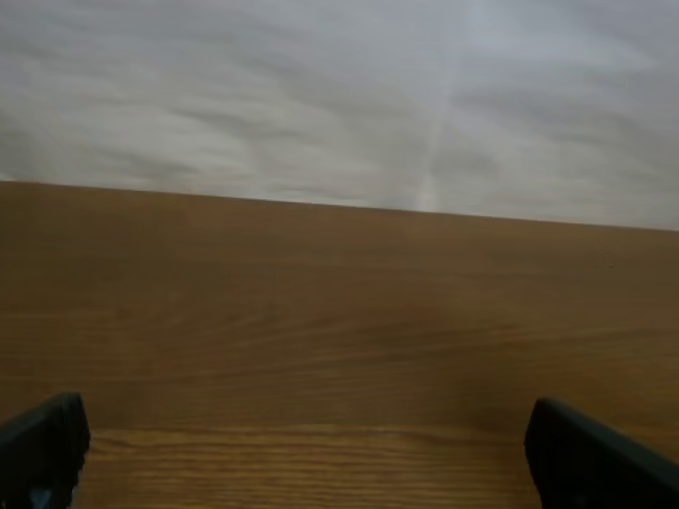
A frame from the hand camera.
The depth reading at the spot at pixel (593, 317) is 50.9 centimeters.
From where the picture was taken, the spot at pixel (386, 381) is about 36.6 centimeters away.
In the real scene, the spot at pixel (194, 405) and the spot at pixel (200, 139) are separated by 38.2 centimeters, point to point.
